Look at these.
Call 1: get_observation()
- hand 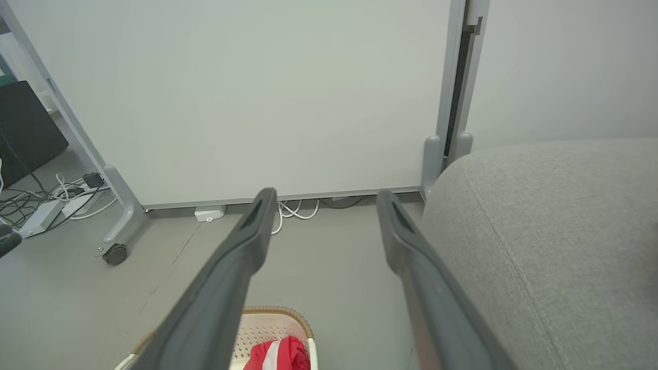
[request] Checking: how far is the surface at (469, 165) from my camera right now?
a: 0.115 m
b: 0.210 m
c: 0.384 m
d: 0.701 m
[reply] c: 0.384 m
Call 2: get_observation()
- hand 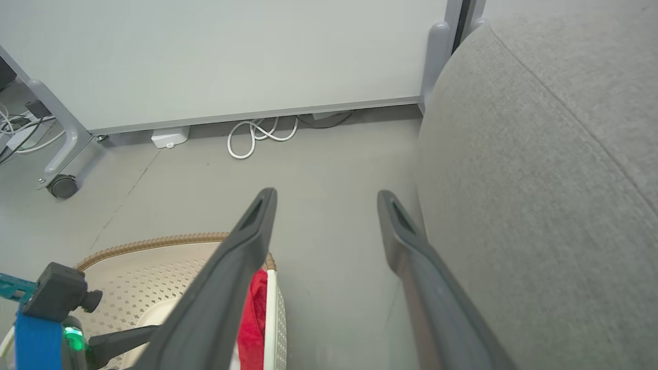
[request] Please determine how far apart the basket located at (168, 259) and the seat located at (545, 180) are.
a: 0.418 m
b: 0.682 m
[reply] a: 0.418 m
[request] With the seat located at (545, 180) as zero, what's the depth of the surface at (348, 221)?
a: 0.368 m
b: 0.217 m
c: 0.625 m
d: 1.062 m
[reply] a: 0.368 m
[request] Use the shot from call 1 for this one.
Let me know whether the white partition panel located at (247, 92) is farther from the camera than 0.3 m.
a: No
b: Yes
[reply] b: Yes
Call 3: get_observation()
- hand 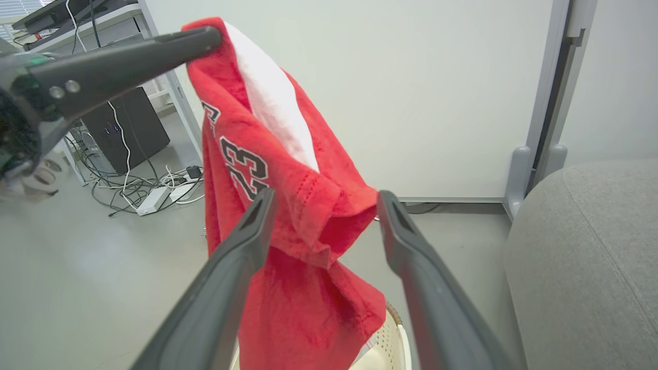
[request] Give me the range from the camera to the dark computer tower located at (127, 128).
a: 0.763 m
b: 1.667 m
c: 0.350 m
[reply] b: 1.667 m
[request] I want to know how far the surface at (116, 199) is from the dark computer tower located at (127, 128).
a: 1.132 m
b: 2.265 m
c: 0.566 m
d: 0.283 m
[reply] c: 0.566 m
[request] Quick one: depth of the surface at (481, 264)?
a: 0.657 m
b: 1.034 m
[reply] a: 0.657 m
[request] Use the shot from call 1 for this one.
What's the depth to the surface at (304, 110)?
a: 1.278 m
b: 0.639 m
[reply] b: 0.639 m
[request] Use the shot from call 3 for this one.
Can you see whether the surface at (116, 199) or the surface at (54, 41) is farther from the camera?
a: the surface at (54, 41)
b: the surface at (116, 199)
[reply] b: the surface at (116, 199)
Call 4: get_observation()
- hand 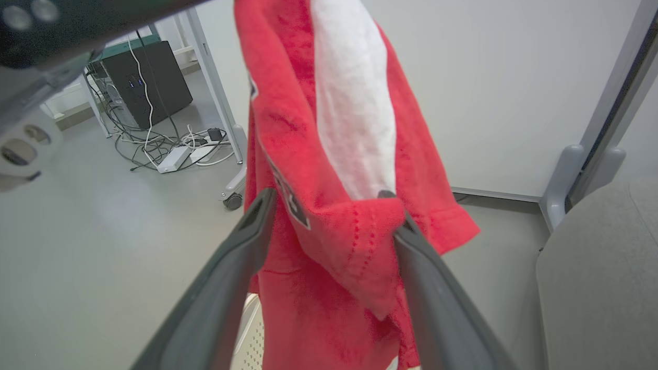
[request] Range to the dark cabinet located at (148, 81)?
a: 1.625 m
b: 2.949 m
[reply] a: 1.625 m
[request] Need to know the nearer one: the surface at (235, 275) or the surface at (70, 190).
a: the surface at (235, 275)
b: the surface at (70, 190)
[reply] a: the surface at (235, 275)
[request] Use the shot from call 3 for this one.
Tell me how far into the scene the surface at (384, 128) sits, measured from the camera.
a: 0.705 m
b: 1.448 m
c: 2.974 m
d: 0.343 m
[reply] a: 0.705 m
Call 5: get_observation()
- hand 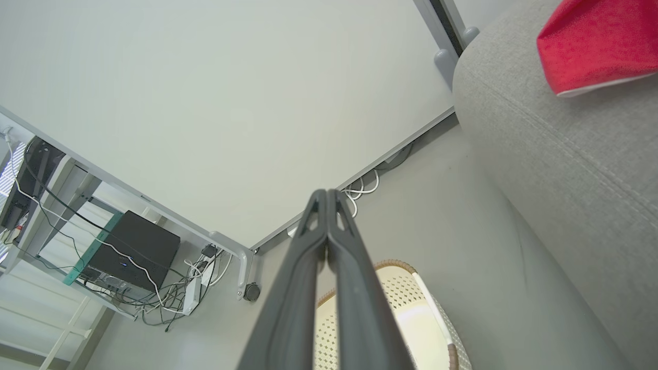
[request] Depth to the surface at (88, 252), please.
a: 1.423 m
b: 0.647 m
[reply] a: 1.423 m
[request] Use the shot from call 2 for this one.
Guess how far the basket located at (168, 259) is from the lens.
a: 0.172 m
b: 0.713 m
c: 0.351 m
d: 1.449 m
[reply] c: 0.351 m
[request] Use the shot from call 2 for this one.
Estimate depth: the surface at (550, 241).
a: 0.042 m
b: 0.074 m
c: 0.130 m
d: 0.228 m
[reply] c: 0.130 m
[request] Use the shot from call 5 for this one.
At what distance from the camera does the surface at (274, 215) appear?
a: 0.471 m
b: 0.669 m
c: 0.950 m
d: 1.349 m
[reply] c: 0.950 m
